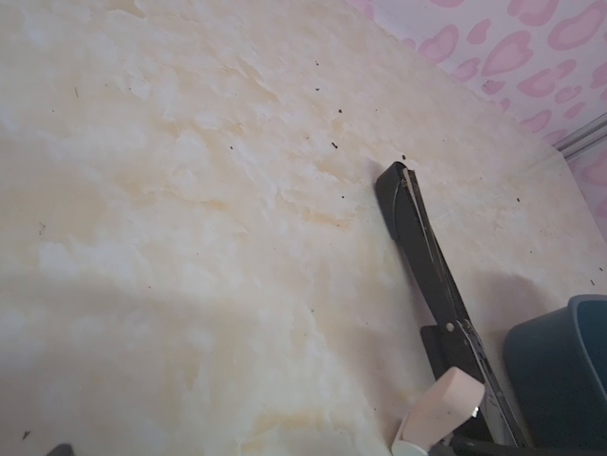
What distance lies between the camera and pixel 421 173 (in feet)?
1.426

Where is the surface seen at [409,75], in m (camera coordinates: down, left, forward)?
(-0.193, -0.139, 0.542)

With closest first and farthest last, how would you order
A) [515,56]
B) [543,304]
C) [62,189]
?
[62,189] → [543,304] → [515,56]

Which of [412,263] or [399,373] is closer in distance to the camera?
[399,373]

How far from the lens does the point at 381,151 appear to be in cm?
40.2

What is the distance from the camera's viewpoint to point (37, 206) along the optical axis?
0.165 metres

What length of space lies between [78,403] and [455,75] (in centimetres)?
72.9

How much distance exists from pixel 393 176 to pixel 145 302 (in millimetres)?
246

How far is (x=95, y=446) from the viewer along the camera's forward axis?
0.450 feet

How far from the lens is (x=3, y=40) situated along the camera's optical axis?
0.194 m

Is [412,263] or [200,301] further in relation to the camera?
[412,263]

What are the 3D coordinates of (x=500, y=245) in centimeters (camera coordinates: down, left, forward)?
(2.3, -22.9, 47.2)

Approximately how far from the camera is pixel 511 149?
0.659m

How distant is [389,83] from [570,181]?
0.498m

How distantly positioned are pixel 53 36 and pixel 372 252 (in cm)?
27.2

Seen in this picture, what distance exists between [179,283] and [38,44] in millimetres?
163

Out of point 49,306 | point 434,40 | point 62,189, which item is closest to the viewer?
point 49,306

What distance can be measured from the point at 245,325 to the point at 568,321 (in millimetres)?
278

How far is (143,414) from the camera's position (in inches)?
6.09

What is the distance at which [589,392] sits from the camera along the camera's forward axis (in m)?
0.302

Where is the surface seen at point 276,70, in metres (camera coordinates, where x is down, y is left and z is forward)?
(-0.137, 0.029, 0.351)

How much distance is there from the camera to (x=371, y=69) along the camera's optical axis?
1.568 feet

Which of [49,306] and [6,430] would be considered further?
[49,306]
